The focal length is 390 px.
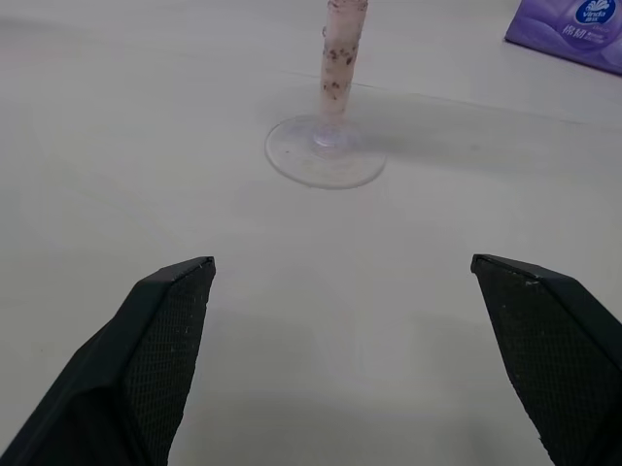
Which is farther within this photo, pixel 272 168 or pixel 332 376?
pixel 272 168

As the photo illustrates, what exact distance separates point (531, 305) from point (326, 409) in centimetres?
5.8

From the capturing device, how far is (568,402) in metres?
0.067

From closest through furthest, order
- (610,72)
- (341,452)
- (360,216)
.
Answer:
(341,452)
(360,216)
(610,72)

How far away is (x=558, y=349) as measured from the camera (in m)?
0.069

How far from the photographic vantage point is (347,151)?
21.8 cm

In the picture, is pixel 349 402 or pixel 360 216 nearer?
pixel 349 402

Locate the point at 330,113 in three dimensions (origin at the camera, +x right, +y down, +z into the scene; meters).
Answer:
(0.013, -0.065, 0.203)

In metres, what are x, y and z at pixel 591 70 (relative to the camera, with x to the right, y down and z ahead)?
(0.266, -0.154, 0.352)

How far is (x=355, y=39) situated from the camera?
0.577 ft

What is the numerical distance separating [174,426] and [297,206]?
0.124 m

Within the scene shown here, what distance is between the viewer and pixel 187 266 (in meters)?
0.089

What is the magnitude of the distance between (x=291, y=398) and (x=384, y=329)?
42 mm

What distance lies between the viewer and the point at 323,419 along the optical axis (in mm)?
101

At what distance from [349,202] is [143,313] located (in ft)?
0.442

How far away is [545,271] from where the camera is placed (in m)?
0.081

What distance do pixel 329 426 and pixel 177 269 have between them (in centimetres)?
5.6

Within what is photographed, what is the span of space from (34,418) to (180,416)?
27 millimetres

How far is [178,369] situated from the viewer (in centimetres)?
7.5

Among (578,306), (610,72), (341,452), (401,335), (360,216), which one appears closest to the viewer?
(578,306)

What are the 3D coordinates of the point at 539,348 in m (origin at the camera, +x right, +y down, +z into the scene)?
(0.046, 0.022, 0.074)

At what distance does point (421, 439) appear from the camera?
93 mm

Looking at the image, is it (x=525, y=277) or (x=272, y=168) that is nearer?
(x=525, y=277)
